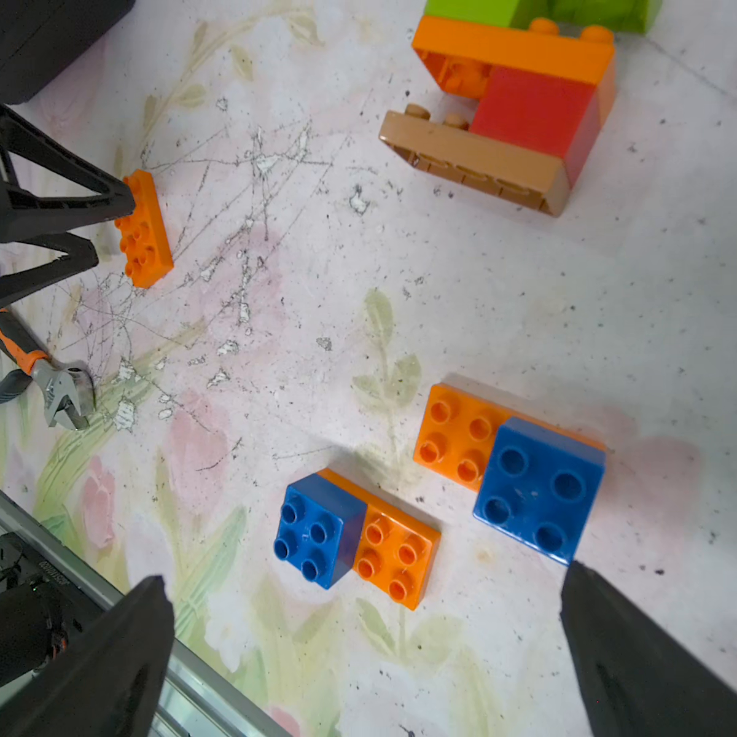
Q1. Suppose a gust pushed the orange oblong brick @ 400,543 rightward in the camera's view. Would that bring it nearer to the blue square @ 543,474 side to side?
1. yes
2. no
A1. 1

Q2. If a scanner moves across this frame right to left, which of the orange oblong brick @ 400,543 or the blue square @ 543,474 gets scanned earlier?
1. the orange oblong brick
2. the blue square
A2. 2

